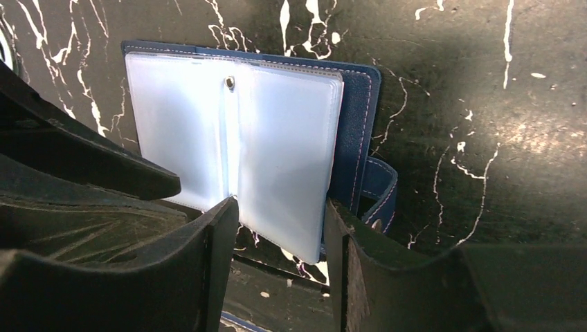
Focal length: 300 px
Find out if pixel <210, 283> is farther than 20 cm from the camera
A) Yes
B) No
B) No
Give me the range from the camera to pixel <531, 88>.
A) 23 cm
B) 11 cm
B) 11 cm
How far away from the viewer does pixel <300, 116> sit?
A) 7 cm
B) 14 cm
B) 14 cm
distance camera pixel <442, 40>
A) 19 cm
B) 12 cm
B) 12 cm
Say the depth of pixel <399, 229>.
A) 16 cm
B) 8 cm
A) 16 cm
